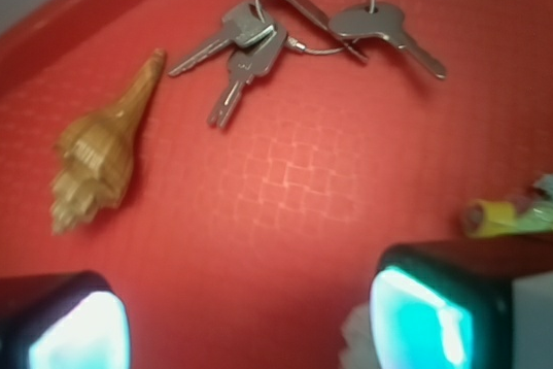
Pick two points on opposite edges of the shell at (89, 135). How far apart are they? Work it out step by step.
Real span ≈ 2.5 cm
Endpoints: (64, 128), (133, 149)
Span in pixels = √((133 - 64)² + (149 - 128)²) = 72 px
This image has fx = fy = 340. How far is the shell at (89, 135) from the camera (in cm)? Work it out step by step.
Depth = focal length · real span / span in pixels = 340 · 2.5 / 72 = 11.8 cm
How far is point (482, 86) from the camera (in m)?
0.132
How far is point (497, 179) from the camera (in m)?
0.124
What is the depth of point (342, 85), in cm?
13.8
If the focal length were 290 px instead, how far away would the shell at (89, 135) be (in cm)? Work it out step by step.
Depth = focal length · real span / span in pixels = 290 · 2.5 / 72 = 10.1 cm
